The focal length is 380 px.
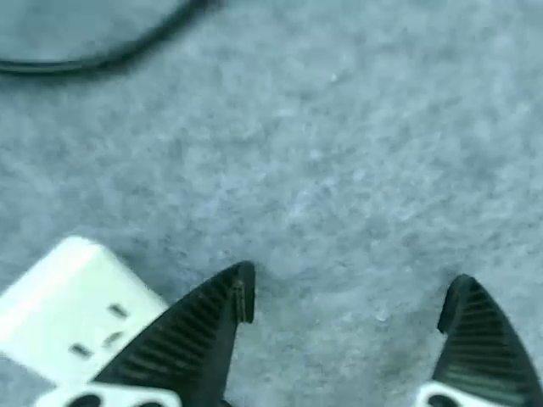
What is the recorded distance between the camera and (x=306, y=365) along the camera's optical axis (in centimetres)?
13.6

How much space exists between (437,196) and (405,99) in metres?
0.030

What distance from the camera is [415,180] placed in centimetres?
11.0

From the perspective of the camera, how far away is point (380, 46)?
9.6cm

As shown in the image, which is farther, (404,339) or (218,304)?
(404,339)

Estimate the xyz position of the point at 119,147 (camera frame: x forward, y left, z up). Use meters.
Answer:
(0.109, 0.046, 0.016)

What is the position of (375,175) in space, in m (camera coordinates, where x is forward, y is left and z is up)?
(0.109, -0.026, 0.008)

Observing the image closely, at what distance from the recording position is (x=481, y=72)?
0.098 metres

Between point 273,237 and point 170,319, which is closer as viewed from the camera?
point 170,319

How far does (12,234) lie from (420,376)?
0.144 meters

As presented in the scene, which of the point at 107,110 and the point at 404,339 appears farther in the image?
the point at 404,339

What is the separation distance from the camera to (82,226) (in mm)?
118

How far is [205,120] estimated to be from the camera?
0.105m

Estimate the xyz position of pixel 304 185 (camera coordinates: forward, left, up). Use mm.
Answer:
(111, -6, 5)

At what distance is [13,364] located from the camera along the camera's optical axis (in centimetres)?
14.2

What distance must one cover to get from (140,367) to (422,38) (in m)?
0.100

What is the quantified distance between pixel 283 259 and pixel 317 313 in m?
0.023

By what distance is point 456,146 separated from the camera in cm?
10.6

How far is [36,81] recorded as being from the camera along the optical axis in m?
0.103

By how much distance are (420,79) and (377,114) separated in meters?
0.014

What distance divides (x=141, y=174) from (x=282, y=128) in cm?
4.3
